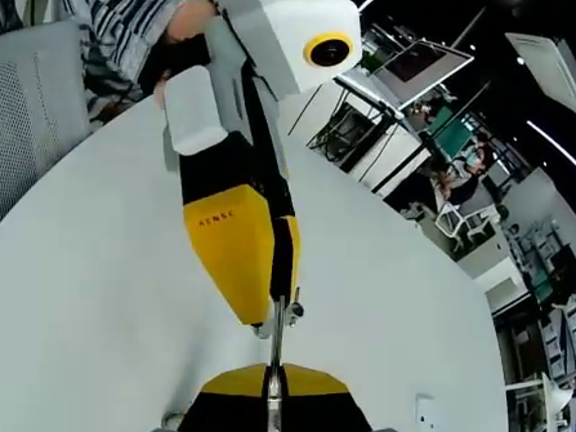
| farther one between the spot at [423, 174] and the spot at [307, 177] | the spot at [423, 174] |
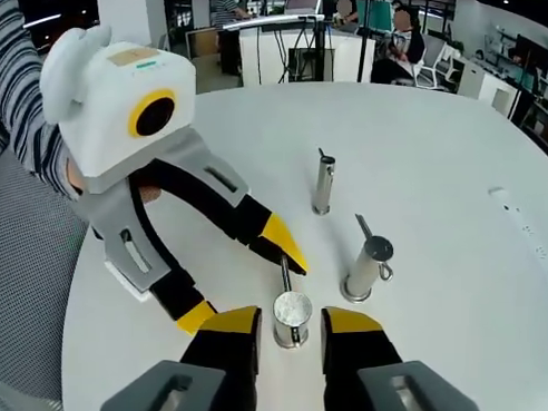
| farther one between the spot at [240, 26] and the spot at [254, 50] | the spot at [254, 50] |
